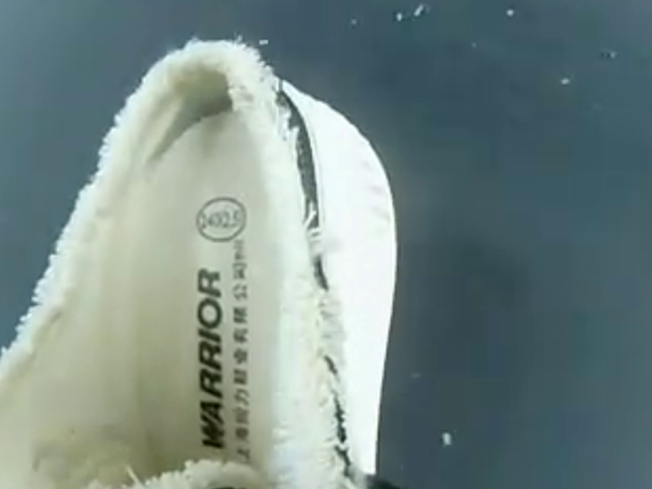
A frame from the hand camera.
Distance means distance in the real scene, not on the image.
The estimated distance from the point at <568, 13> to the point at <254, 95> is 6.8 inches.
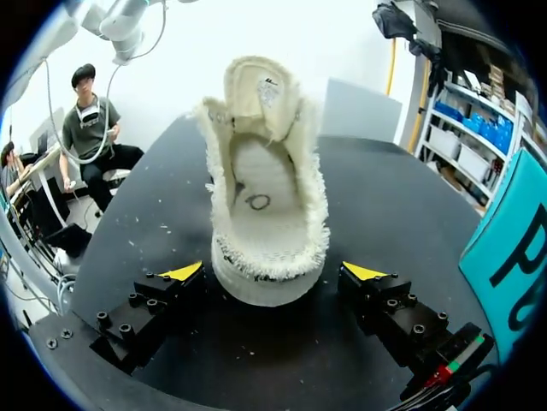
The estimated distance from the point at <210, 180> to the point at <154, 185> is 3.1 inches.
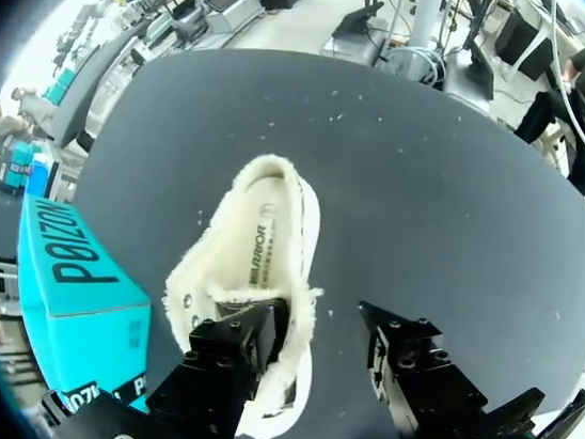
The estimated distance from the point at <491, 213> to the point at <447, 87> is 32.5 inches.
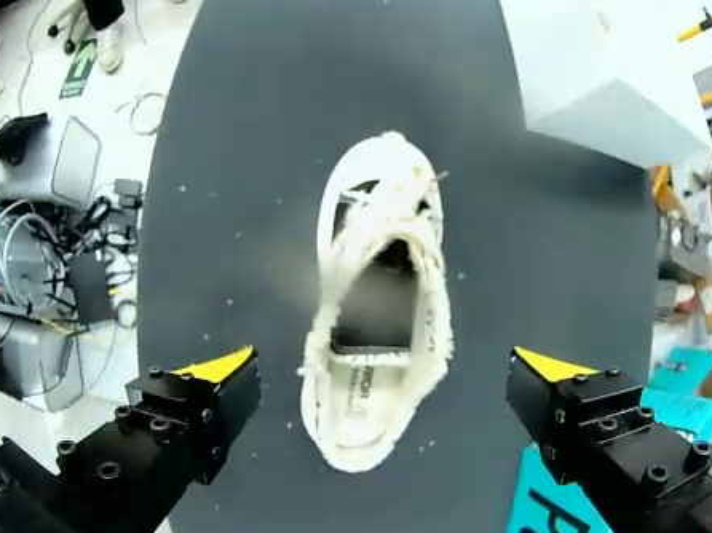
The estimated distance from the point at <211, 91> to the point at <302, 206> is 5.5 inches.
